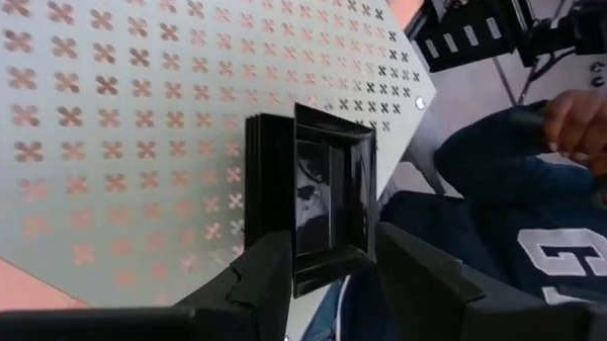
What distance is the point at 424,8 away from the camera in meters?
0.479

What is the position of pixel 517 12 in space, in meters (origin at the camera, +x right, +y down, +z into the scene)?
(0.406, -0.300, 0.626)

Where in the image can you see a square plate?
(327, 198)

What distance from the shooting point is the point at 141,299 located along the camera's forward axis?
11.8 centimetres

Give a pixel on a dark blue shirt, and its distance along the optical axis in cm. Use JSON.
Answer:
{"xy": [480, 203], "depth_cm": 53.4}

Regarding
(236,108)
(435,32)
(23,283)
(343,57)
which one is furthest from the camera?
(435,32)

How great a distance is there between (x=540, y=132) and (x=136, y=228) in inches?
18.51

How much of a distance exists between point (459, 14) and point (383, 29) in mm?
591

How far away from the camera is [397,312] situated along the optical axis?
87mm

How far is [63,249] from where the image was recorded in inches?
4.11

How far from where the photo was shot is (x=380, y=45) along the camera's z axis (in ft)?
0.661

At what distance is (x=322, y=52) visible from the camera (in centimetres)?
17.3

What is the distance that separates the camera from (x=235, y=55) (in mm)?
143

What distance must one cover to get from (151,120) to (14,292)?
73mm

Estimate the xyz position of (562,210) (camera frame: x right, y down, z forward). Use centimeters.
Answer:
(36.8, 5.8, 46.3)

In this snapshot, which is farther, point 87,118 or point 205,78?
point 205,78

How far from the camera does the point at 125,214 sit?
11.6cm

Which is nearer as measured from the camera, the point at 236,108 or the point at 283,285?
the point at 283,285

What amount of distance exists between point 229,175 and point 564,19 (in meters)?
0.750
